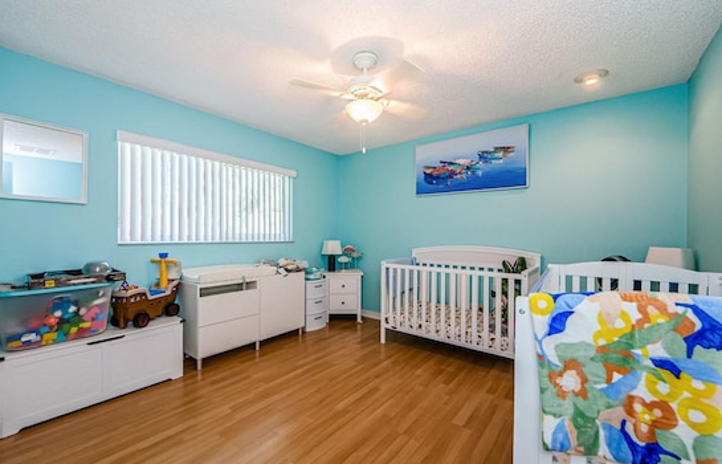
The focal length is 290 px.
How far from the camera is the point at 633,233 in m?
2.62

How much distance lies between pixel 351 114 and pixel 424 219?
2.00m

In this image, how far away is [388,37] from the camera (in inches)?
68.4

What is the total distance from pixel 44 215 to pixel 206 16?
1781 millimetres

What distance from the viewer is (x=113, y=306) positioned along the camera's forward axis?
6.98ft

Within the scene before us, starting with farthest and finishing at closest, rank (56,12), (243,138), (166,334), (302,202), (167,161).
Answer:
1. (302,202)
2. (243,138)
3. (167,161)
4. (166,334)
5. (56,12)

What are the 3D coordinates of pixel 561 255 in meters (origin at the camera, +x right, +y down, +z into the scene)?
(1.92, 0.23, 2.90)

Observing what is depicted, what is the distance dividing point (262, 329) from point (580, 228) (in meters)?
3.23

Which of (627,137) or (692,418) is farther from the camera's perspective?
(627,137)

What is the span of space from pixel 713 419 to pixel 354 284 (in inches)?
131

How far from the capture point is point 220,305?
2584 millimetres

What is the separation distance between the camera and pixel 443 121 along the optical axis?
3.18m

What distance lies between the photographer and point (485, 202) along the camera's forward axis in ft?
10.8

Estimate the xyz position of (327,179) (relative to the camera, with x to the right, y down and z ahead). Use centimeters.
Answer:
(-51, -77, 436)

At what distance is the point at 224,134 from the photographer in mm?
3058

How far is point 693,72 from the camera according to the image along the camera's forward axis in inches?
89.3

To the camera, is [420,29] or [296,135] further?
[296,135]

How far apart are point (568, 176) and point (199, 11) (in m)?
3.20

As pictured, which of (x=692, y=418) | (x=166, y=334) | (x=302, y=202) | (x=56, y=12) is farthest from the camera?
(x=302, y=202)

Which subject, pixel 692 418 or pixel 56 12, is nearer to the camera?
pixel 692 418

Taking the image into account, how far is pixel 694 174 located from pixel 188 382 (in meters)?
4.12

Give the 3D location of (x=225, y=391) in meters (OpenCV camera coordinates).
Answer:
(-1.00, 1.18, 2.09)

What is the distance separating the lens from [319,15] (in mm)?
1617
